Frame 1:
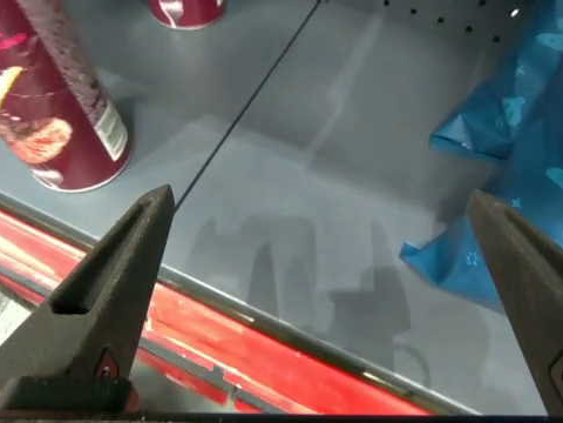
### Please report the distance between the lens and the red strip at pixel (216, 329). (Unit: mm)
Approximately 231 millimeters

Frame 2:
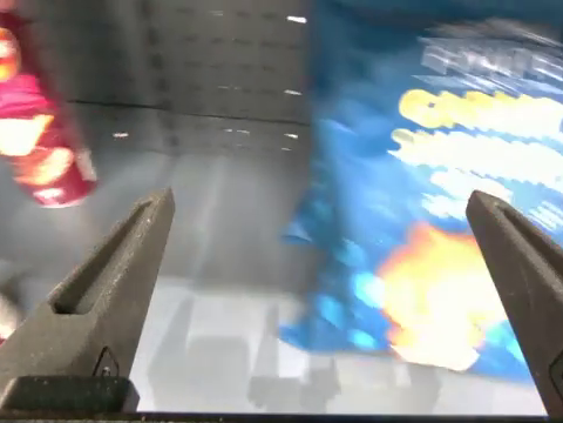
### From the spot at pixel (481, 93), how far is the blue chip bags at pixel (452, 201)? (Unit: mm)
Approximately 66 millimeters

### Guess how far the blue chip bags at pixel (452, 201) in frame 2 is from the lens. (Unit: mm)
Approximately 233 millimeters

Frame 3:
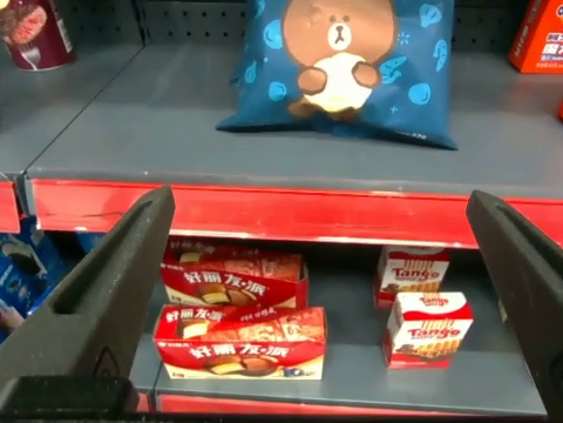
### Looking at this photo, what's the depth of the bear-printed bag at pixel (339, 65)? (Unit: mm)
Approximately 288 millimeters

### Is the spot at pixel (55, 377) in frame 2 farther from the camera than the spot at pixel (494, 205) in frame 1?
No

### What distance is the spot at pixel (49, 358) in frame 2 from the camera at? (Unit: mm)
Approximately 67 millimeters

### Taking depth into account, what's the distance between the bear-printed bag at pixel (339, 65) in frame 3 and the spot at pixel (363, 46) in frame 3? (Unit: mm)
Approximately 22 millimeters

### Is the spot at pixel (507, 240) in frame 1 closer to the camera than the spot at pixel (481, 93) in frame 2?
Yes

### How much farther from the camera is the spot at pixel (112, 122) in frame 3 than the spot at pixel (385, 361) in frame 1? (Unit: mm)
158 millimeters

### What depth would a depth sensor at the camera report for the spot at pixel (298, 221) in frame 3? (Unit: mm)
Approximately 295 millimeters

